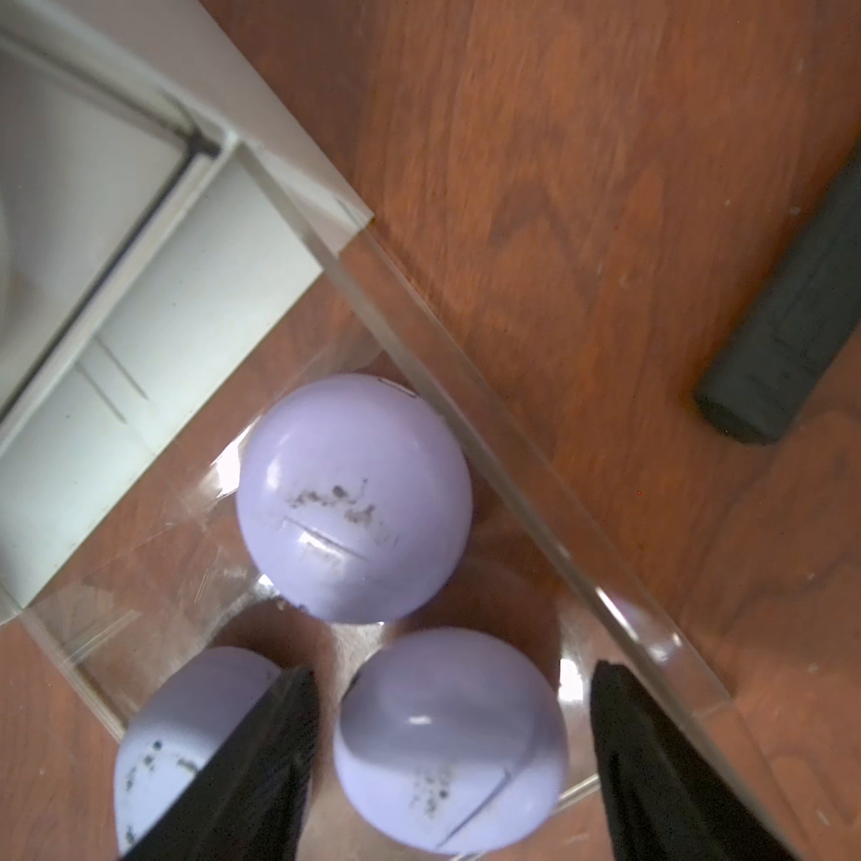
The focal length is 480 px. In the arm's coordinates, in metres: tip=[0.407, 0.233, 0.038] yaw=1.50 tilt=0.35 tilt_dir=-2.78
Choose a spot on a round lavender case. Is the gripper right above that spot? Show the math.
Round lavender case: pixel (445, 760)
Going straight down, the gripper lands at: (461, 698)
Offset right in the image ≈ -0.001 m
Offset up in the image ≈ -0.007 m
Image right, in the arm's axes = (cos(yaw), sin(yaw)) = (cos(1.50), sin(1.50)) = (0.071, 0.997)
Image up, in the arm's axes = (-sin(yaw), cos(yaw)) = (-0.997, 0.071)
Move = offset right · image right + offset up · image up = -0.001 · (0.071, 0.997) + (-0.007) · (-0.997, 0.071) = (0.007, -0.001) m
New position = tip + move = (0.407, 0.233) + (0.007, -0.001) = (0.414, 0.232) m
Distance to move = √(0.007² + (-0.001)²) = 0.007 m
Lined up (within 0.02 m)? 0.007 < 0.02, so yes
